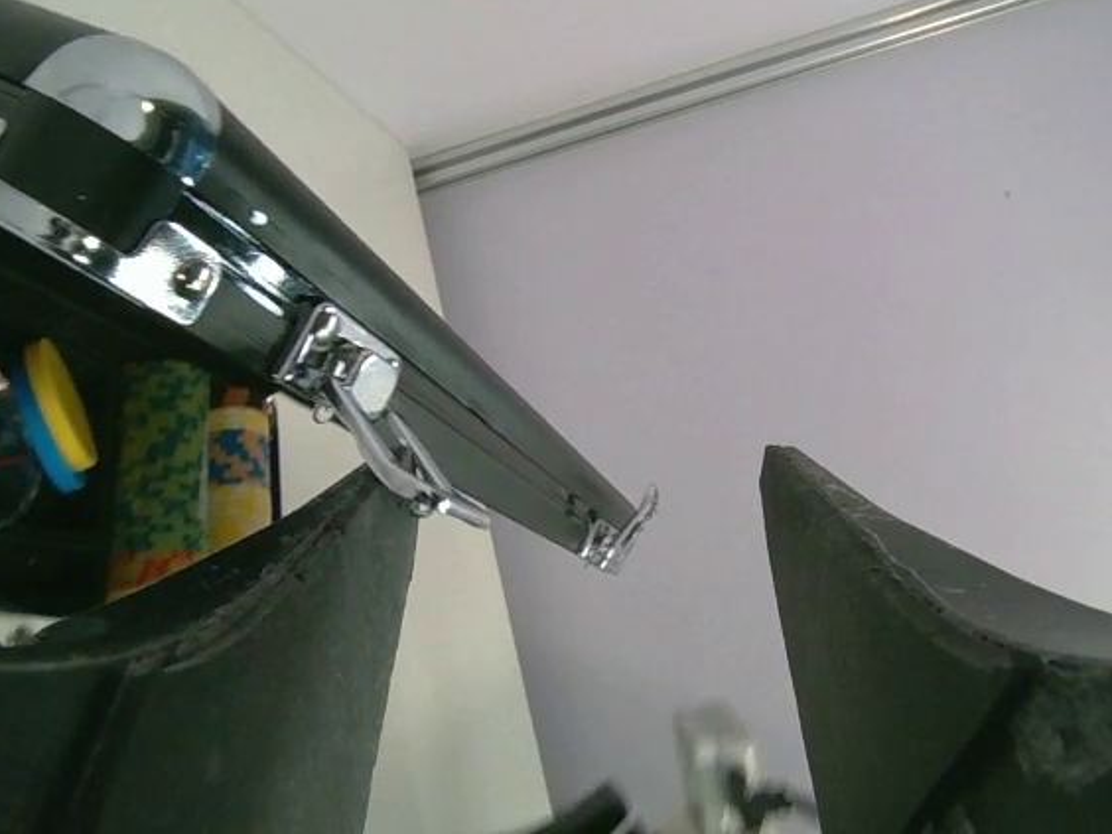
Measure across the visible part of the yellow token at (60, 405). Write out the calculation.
Physical size ≈ 4.7 cm
Endpoints: (36, 344), (86, 470)
Apparent size = √((86 − 36)² + (470 − 344)²) = 136 px
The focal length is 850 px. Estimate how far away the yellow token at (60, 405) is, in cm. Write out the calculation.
Distance from the camera = focal length × physical size / apparent size = 850 × 4.7 / 136 = 29.4 cm
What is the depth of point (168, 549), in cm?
31.5
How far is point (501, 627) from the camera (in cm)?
77.6
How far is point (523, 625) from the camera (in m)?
0.840
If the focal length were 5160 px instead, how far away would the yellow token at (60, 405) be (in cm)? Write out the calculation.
Distance from the camera = focal length × physical size / apparent size = 5160 × 4.7 / 136 = 178.3 cm
